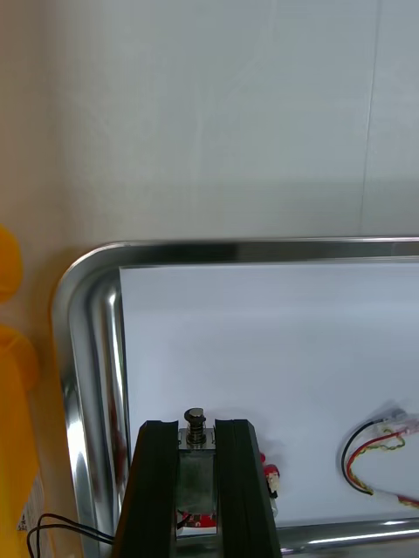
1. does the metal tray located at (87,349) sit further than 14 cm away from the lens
yes
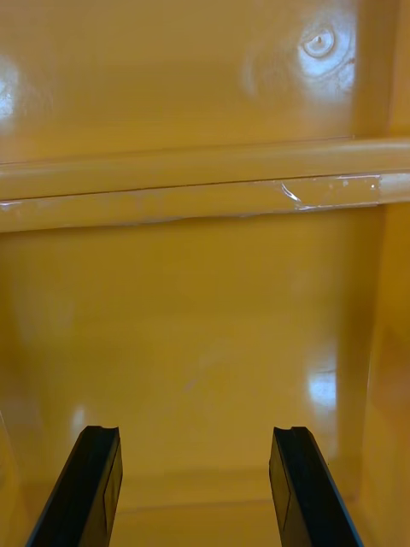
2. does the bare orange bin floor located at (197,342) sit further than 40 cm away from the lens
no
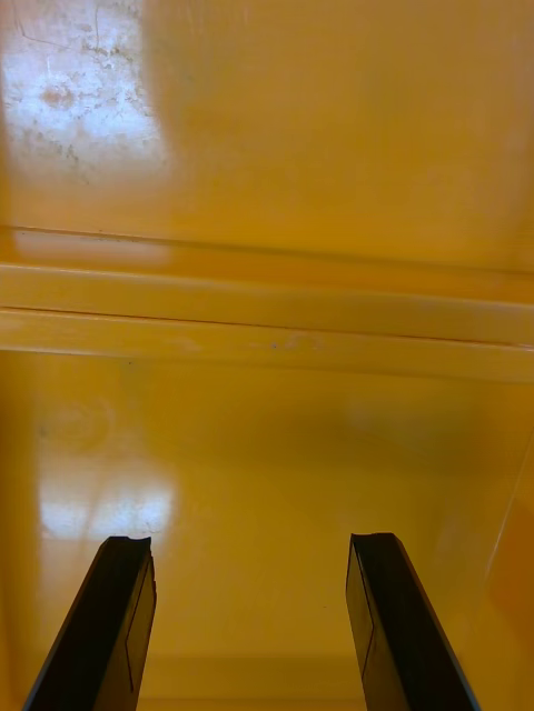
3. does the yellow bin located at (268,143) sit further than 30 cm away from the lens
no
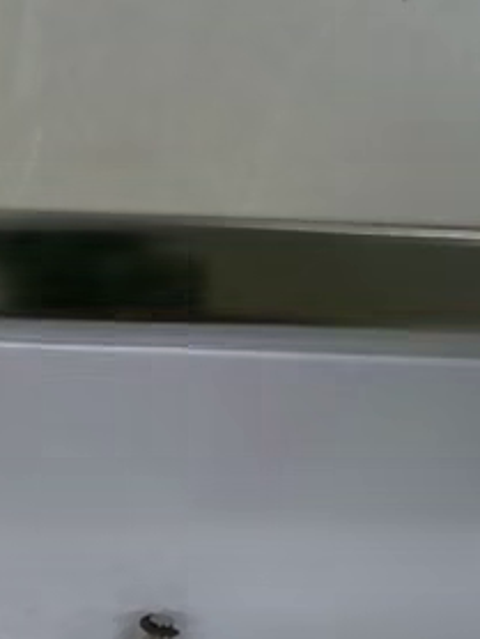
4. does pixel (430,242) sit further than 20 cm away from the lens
no
